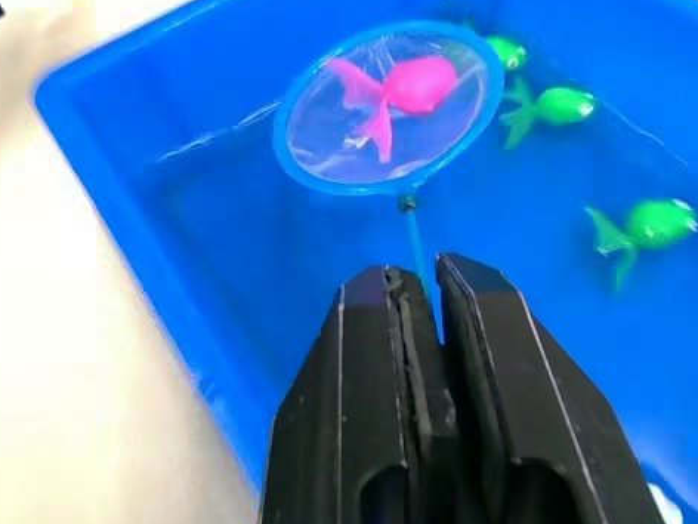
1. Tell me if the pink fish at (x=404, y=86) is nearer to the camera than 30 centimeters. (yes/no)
yes
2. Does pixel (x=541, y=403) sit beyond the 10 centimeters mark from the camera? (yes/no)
no
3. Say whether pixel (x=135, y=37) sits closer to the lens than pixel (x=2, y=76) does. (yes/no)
yes
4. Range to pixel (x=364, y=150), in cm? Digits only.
18.2
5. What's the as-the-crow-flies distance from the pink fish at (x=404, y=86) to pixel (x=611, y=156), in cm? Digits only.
8.7
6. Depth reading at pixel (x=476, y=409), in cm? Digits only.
6.2
